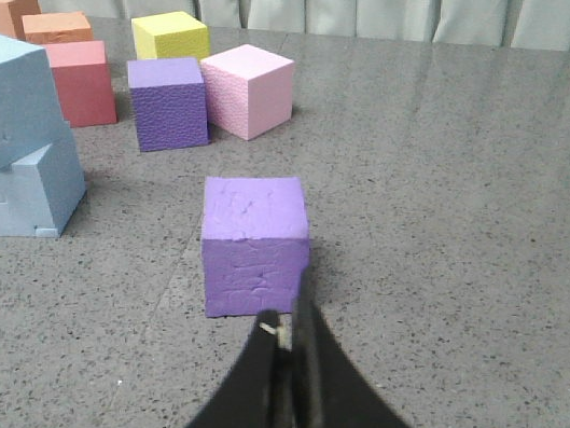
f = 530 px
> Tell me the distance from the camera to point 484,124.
The camera depth at point 484,124 is 52.0 cm.
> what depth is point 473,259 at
Point 473,259 lies at roughly 35.9 cm from the camera.
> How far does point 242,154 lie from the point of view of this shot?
The z-distance from the camera to point 242,154 is 46.2 cm.
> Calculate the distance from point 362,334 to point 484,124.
The segment joining point 362,334 and point 484,124 has a length of 30.5 cm.
